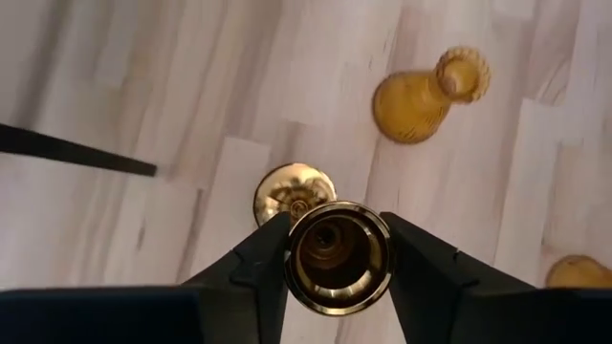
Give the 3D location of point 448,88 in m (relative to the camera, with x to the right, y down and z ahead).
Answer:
(0.094, -0.059, 0.208)

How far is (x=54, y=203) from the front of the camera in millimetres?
255

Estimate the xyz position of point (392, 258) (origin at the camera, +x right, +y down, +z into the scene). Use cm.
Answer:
(2.4, 2.4, 8.9)

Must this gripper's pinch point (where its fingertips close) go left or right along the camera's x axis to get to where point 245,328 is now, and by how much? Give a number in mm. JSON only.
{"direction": "left", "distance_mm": 21}

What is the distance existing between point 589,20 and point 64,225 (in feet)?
1.775

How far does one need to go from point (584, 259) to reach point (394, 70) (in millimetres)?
266

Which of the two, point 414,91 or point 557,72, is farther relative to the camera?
point 557,72

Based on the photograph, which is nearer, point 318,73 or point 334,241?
point 334,241

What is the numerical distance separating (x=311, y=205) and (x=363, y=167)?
0.076m

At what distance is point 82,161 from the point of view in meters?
0.163

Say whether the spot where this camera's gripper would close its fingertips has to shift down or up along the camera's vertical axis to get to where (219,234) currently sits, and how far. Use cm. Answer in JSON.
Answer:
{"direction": "down", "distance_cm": 3.3}

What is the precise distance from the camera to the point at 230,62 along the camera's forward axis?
0.277 m

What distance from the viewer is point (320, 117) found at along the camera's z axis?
28.4 cm

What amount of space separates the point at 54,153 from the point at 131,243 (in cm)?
14.1

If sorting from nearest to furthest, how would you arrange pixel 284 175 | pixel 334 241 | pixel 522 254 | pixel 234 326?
pixel 234 326 → pixel 334 241 → pixel 284 175 → pixel 522 254

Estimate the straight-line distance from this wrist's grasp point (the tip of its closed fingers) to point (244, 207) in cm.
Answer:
17.6

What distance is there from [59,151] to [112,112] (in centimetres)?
13.7

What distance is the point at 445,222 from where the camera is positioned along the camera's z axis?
293mm

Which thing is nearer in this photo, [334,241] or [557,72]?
[334,241]

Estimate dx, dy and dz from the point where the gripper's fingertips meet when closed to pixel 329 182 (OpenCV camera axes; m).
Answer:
(0.006, -0.013, 0.135)

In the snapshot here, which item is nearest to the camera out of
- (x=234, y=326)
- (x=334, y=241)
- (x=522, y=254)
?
(x=234, y=326)

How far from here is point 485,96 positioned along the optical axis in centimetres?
30.4

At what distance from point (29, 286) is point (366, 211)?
0.992 ft

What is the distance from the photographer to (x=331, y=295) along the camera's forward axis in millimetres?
92

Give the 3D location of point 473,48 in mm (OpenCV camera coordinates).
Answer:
(164, -126, 305)

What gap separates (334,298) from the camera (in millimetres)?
92

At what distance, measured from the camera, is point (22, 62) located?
0.844 ft
